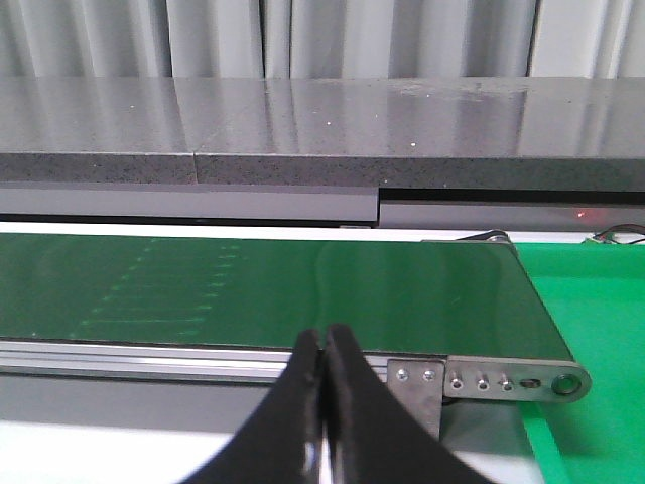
Camera-to-spot at pixel <145, 216> range? Reply in plain English.
Answer: Estimated at 25.5 inches.
Work out how far the spot at pixel <39, 442> is from the camera's viewpoint. Reply in plain English.
Answer: 12.9 inches or so.
Tell me how far into the scene the spot at pixel <348, 159> sits, measured from the camera. Reply in plain English.
Answer: I'd estimate 22.8 inches.
What is the distance between the camera and the spot at pixel <463, 275>? Reply in plain English.
Answer: About 14.9 inches.
Looking at this photo, what's the depth of the spot at pixel <81, 262>? Reply in plain English.
Answer: It's 16.0 inches away.
How far away does the spot at pixel <617, 72> sit from the point where this was shot? Reply in plain English.
Answer: 43.9 inches from the camera.
